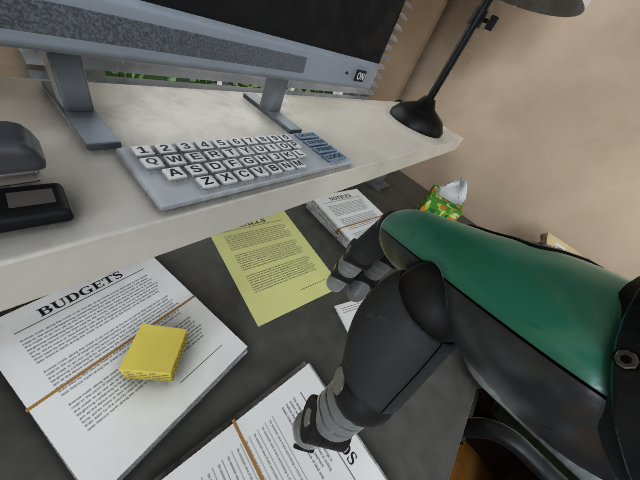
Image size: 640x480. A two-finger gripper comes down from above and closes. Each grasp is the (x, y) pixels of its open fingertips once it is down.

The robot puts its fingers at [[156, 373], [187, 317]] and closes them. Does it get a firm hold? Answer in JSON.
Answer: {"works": false, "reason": "finger_hits_object"}

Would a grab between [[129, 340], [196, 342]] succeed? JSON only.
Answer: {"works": true}

